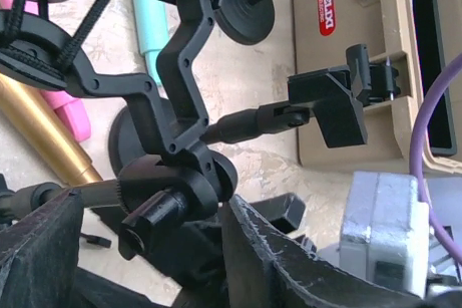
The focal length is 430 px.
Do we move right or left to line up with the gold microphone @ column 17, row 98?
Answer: left
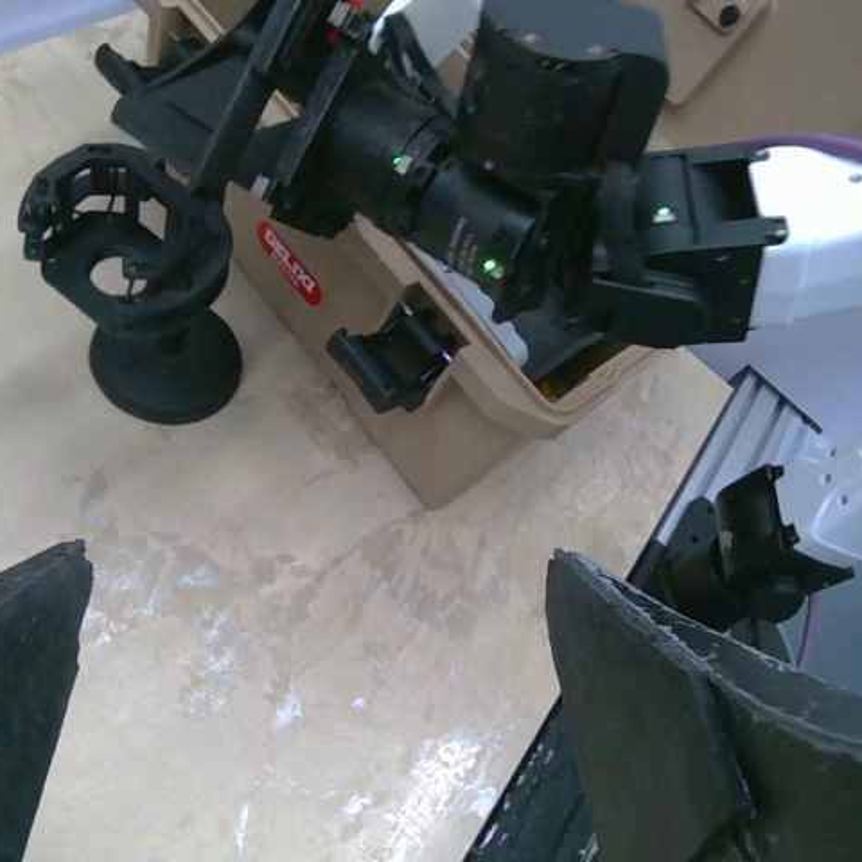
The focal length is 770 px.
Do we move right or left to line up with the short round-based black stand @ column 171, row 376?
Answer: left
